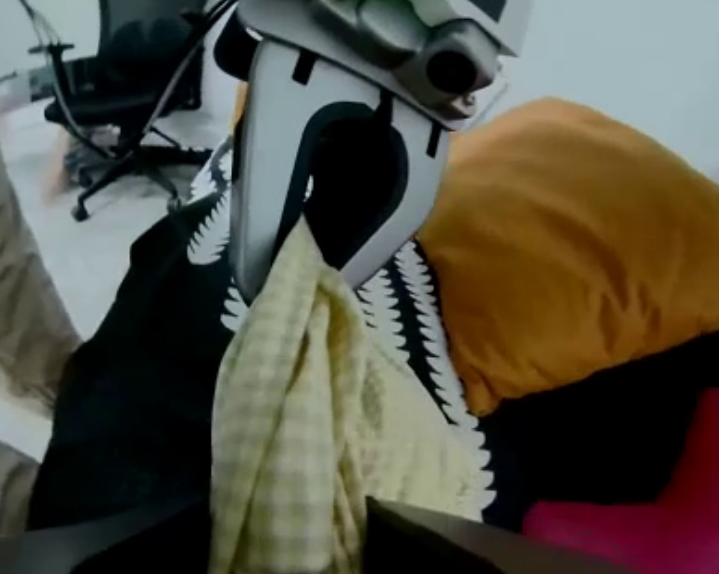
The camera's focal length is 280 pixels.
Q: the depth at the spot at pixel (x=260, y=132)?
A: Maybe 9.5 centimeters.
Q: Give me the depth of the spot at pixel (x=277, y=245).
A: The depth is 10.8 centimeters.
Q: How far away from the viewer does the spot at pixel (x=453, y=347) sit?
A: Looks like 29.1 centimeters.
Q: Which has more distance from the camera: the spot at pixel (x=438, y=397) or the spot at pixel (x=186, y=130)?
A: It's the spot at pixel (x=186, y=130).
Q: How far away does the spot at pixel (x=219, y=160) sit from the point where this was shot?
A: Close to 45.4 centimeters.
